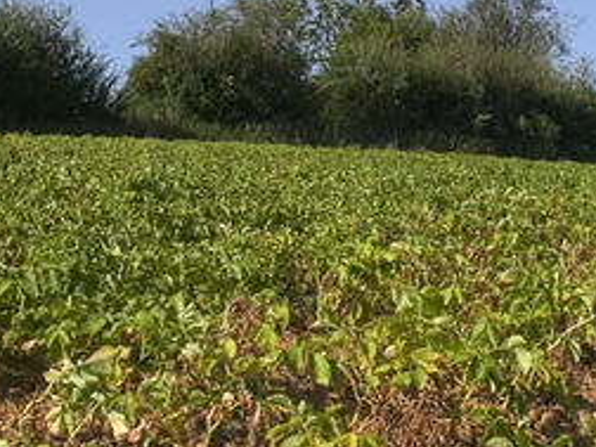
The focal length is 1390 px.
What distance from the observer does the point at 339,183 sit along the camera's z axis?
16971 millimetres

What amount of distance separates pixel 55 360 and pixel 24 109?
38601mm

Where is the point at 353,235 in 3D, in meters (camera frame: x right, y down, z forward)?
(0.39, 0.08, 9.91)

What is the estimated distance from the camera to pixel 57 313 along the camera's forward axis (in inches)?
230

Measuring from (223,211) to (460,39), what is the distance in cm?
4575

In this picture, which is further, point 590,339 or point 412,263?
point 412,263

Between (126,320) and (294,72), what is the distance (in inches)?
1712

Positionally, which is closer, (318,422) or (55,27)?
(318,422)

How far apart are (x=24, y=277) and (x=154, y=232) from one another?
10.9 ft

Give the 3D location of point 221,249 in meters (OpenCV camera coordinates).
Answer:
(-0.42, 0.14, 7.84)

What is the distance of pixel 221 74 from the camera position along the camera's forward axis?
46.7 metres

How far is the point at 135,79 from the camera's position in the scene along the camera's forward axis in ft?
154

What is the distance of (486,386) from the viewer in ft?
17.9

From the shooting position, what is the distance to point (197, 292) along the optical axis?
6670 millimetres

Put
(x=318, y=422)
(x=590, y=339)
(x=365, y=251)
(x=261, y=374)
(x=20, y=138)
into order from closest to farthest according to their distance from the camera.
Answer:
(x=318, y=422)
(x=261, y=374)
(x=590, y=339)
(x=365, y=251)
(x=20, y=138)

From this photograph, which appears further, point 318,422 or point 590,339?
point 590,339

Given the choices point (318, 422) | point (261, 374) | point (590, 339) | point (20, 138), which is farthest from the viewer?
point (20, 138)

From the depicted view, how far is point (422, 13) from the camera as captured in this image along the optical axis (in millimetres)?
61883

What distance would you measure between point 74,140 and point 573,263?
21827 mm

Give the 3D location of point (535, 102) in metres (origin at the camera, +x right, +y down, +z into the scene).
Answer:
(8.86, -4.53, 51.65)

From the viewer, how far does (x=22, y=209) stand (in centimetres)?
1064

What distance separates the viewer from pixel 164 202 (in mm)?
13088

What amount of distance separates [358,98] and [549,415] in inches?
1690
